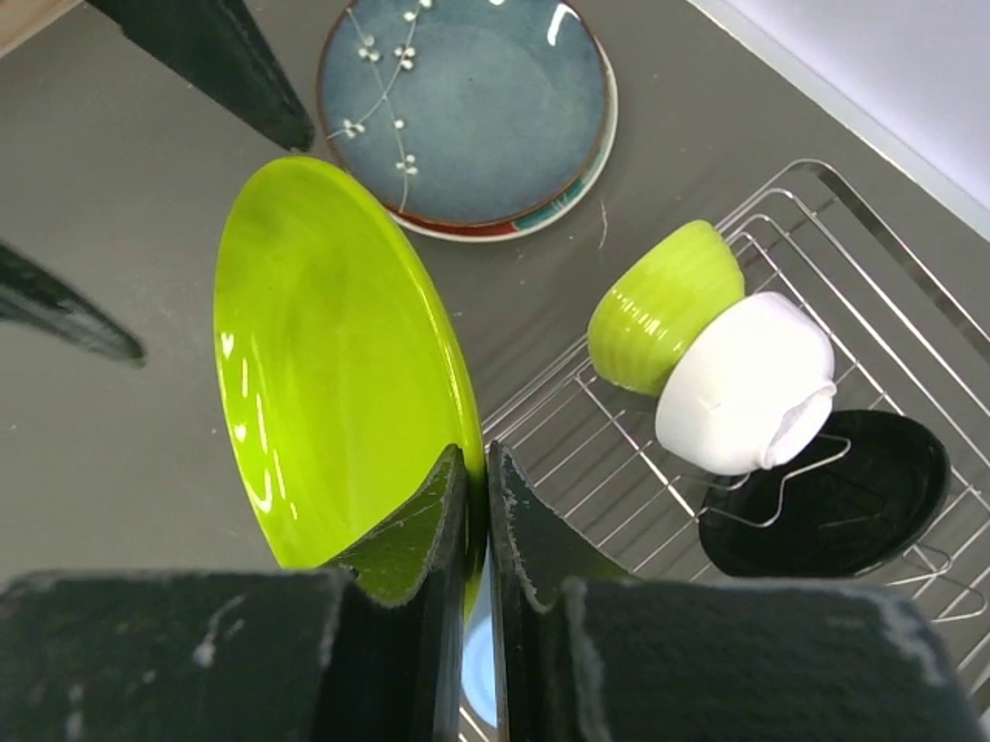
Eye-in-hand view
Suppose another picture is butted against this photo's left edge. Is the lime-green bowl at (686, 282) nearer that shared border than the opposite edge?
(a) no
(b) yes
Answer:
a
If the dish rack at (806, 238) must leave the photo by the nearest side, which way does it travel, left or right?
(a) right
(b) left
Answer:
a
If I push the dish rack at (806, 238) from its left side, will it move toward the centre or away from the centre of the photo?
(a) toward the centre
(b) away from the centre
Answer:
b
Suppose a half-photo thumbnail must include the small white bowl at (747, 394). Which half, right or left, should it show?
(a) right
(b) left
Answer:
a
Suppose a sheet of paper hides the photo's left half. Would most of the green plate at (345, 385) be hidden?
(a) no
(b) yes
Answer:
b
